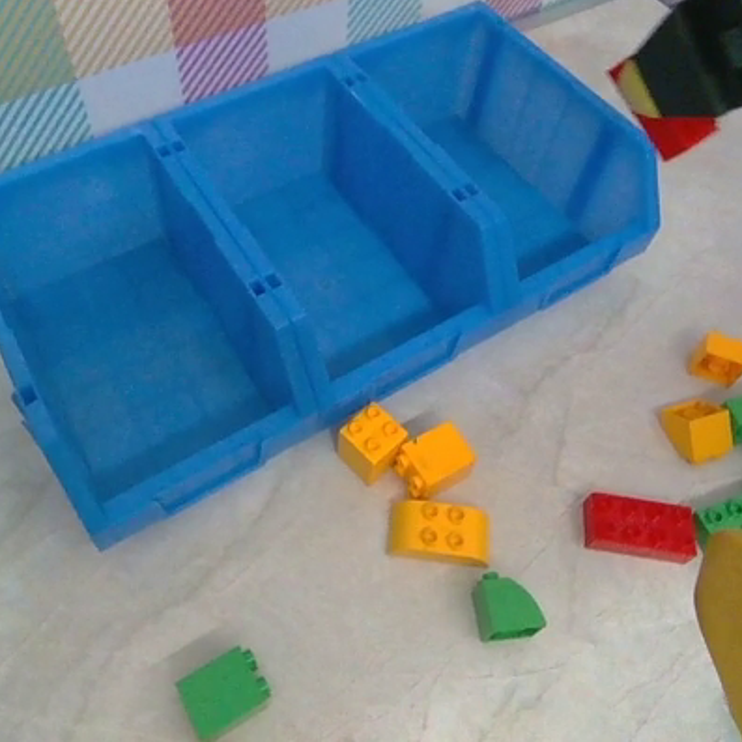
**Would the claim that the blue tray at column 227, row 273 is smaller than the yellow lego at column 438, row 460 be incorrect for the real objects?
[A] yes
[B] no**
[A]

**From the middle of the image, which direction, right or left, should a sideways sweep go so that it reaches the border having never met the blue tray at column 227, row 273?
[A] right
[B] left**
[A]

